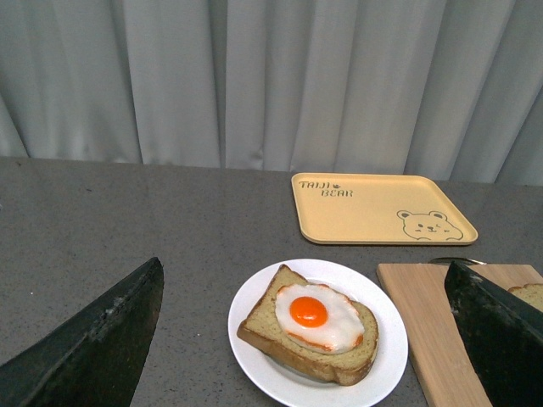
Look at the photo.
1. Which one is more in the foreground, the spot at (469, 259) or the plate at pixel (386, 360)?
the plate at pixel (386, 360)
2. Checking: how far is the spot at (362, 77) from the plate at pixel (386, 360)? (Unit: inches) No need to be exact.
roughly 20 in
3. Give me the depth of the spot at (470, 18). (Unit: inches) No need to be exact.
roughly 24 in
4. Find the depth of the spot at (450, 146). (Unit: inches) No need to be exact.
roughly 28 in
5. quick q: the spot at (97, 43) farther from cam than the spot at (340, 349)? Reply YES or NO.
YES
6. distance camera the spot at (540, 215)
(Unit: inches) No need to be exact.
roughly 26 in
7. what depth is the spot at (362, 77) at
(Unit: inches) No need to be exact.
roughly 25 in
